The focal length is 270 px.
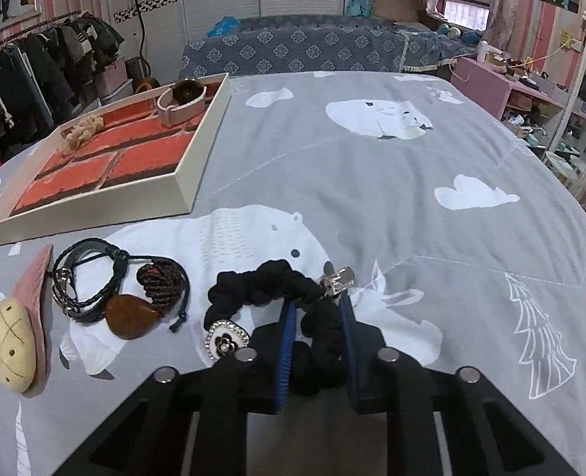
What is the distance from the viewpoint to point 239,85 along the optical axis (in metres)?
0.348

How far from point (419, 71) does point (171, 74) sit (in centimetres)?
296.6

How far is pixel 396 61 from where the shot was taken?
126.4 cm

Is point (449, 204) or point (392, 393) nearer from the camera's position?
point (392, 393)

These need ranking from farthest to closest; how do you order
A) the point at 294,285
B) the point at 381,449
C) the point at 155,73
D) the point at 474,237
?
the point at 155,73, the point at 474,237, the point at 294,285, the point at 381,449

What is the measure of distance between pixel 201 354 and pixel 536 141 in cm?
214.1

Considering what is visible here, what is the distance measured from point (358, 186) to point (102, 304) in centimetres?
18.5

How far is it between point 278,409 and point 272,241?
0.100 meters

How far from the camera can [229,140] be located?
0.236 metres

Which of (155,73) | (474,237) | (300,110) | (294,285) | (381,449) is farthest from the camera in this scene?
(155,73)

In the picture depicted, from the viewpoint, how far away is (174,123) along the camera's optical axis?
27.5 centimetres

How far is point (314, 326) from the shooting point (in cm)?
11.2

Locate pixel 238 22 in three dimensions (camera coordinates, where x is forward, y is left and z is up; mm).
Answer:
(2100, 618, 2218)

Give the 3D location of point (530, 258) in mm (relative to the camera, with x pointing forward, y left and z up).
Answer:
(127, -156, -14)

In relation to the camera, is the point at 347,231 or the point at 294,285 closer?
the point at 294,285

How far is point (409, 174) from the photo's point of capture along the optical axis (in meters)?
0.186

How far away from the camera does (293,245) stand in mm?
150

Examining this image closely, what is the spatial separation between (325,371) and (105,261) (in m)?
0.161

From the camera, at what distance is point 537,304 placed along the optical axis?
107 mm

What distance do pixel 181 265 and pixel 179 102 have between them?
0.856 feet

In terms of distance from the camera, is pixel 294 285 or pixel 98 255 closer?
pixel 294 285

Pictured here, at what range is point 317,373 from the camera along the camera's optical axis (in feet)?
0.317

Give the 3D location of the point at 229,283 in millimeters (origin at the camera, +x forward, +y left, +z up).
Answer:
(125, 31, -22)
